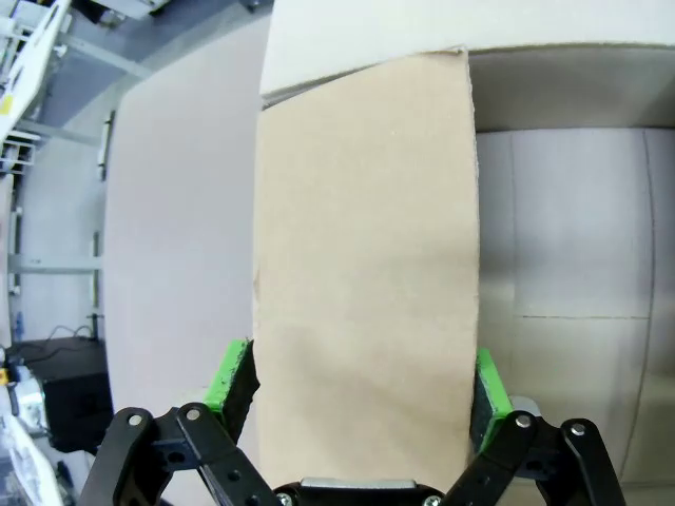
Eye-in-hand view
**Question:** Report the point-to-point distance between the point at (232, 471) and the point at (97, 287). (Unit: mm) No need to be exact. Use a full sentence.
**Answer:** The distance separating the point at (232, 471) and the point at (97, 287) is roughly 2362 millimeters.

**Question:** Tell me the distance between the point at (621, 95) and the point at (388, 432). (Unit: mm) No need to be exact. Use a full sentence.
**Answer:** The 3D distance between the point at (621, 95) and the point at (388, 432) comes to 207 millimeters.

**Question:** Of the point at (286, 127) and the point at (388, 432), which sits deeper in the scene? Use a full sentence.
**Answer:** Given the point at (286, 127) and the point at (388, 432), the farther one from the lens is the point at (286, 127).

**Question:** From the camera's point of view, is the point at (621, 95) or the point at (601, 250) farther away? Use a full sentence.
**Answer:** Between the point at (601, 250) and the point at (621, 95), the one lying at greater depth is the point at (601, 250).

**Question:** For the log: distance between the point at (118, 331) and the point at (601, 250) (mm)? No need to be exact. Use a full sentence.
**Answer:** The distance from the point at (118, 331) to the point at (601, 250) is 555 millimeters.

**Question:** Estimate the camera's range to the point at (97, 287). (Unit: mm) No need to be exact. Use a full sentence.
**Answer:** The distance between the camera and the point at (97, 287) comes out to 1968 millimeters.

